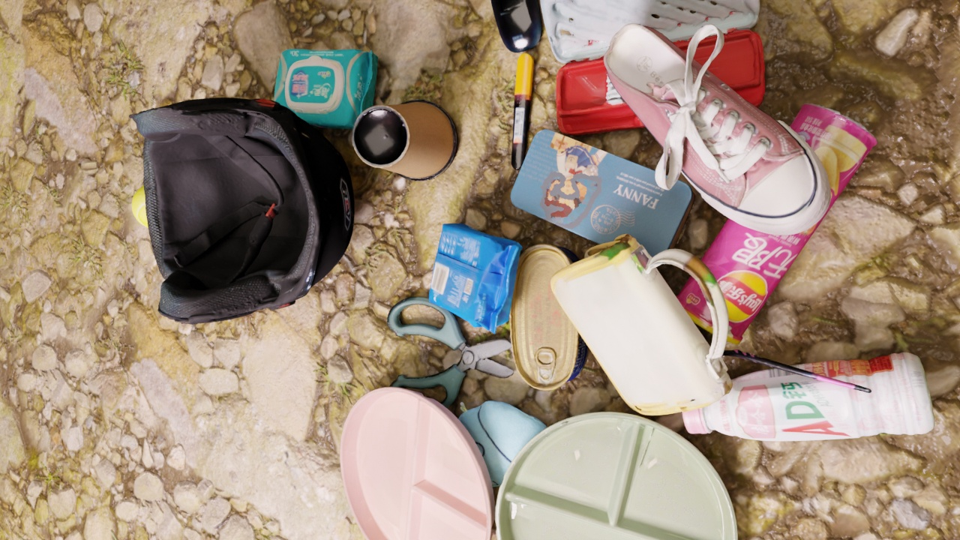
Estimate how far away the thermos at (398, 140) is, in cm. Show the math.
Opposite edges: (351, 140), (458, 140)
True size across the view: about 11.6 cm
Size in the image = 458 - 351 = 107 px
Focal length: about 690 px
Distance from the camera = focal length * true size / size in the image = 690 * 11.6 / 107 = 74.8 cm
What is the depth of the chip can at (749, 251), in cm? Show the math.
Opposite edges: (846, 116), (700, 327)
True size across the view: about 23.0 cm
Size in the image = sqrt((846 - 700)^2 + (327 - 116)^2) = 257 px
Distance from the camera = focal length * true size / size in the image = 690 * 23.0 / 257 = 61.8 cm
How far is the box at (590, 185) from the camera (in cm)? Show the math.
Opposite edges: (522, 166), (680, 229)
True size across the view: about 16.9 cm
Size in the image = sqrt((680 - 522)^2 + (229 - 166)^2) = 170 px
Distance from the camera = focal length * true size / size in the image = 690 * 16.9 / 170 = 68.6 cm
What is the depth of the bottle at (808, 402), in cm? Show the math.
Opposite edges: (683, 412), (931, 398)
True size across the view: about 22.1 cm
Size in the image = sqrt((931 - 683)^2 + (412 - 398)^2) = 248 px
Distance from the camera = focal length * true size / size in the image = 690 * 22.1 / 248 = 61.5 cm
